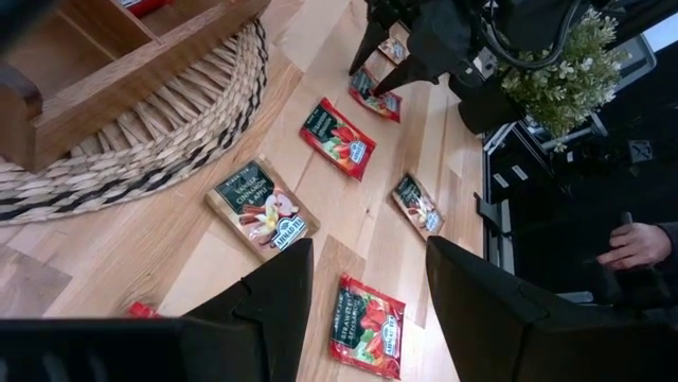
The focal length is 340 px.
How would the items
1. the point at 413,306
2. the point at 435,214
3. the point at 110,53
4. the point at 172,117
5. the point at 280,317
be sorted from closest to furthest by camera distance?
1. the point at 280,317
2. the point at 110,53
3. the point at 172,117
4. the point at 413,306
5. the point at 435,214

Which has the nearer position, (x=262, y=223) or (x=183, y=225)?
(x=183, y=225)

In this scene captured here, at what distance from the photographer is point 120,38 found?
0.653ft

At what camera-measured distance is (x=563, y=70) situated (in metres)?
0.438

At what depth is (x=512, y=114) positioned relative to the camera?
52.7 centimetres

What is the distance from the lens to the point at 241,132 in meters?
0.269

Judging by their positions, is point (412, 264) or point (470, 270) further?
point (412, 264)

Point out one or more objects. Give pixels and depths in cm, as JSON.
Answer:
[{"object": "pale cinnamon sachet", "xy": [262, 207], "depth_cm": 25.4}]

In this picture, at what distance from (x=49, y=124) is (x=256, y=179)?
0.132 metres

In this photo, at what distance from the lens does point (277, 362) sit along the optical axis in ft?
0.226

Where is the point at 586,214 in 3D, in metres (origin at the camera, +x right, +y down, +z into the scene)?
(1.627, 0.135, 2.255)

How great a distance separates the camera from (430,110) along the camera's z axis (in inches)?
20.12

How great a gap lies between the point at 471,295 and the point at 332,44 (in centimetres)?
38.8

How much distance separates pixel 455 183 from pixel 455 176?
12 mm

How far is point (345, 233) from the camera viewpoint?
307mm

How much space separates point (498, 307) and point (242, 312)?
0.049 meters

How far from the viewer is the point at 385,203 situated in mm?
359

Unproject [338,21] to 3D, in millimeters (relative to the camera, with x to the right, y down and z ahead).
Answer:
(-3, -219, 435)
